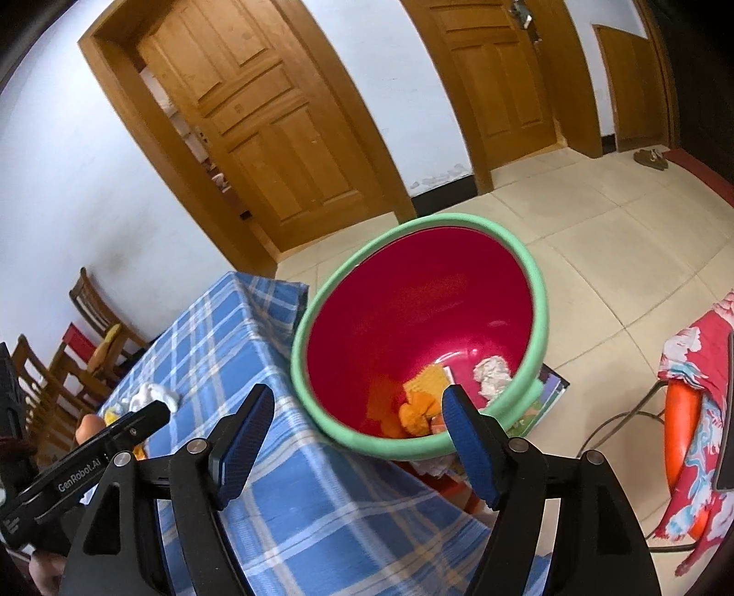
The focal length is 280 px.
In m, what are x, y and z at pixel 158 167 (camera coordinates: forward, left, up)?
(0.958, 0.967, 0.701)

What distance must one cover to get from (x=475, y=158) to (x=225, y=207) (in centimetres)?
130.9

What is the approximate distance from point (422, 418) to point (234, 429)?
1.169ft

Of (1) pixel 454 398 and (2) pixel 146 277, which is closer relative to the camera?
(1) pixel 454 398

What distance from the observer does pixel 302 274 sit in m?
1.487

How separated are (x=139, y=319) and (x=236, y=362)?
1921mm

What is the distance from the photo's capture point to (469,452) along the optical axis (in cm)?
7.9

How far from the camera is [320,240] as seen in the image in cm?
165.0

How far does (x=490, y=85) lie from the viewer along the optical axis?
105.9cm

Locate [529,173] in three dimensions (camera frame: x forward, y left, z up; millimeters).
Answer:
(1225, -935, 777)

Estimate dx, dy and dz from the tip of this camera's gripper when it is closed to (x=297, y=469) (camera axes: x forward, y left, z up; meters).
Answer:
(0.038, 0.044, -0.068)

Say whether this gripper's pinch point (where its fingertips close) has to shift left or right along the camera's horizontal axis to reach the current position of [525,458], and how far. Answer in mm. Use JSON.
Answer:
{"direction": "right", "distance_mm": 46}

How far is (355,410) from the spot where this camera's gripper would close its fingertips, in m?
0.211

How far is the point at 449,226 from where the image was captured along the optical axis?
0.919 ft

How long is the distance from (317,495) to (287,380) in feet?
0.394

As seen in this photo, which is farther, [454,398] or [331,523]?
[331,523]

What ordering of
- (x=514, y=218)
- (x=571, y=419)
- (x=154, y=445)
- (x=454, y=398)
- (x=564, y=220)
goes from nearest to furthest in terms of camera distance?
(x=454, y=398)
(x=154, y=445)
(x=571, y=419)
(x=564, y=220)
(x=514, y=218)

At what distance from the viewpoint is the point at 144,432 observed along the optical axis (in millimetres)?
132

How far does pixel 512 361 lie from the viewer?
0.364 metres

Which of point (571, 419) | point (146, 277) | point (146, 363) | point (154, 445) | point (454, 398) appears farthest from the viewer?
point (146, 277)

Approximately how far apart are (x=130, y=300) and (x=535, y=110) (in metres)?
2.886

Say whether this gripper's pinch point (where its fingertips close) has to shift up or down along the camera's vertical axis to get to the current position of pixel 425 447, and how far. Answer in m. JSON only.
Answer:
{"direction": "down", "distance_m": 0.055}

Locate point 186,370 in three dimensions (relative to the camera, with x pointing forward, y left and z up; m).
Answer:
(0.320, 0.230, -0.075)

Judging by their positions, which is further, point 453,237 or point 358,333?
point 358,333

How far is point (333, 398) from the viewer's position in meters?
0.287

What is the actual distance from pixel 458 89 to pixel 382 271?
1.150 meters

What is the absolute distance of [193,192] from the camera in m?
1.111
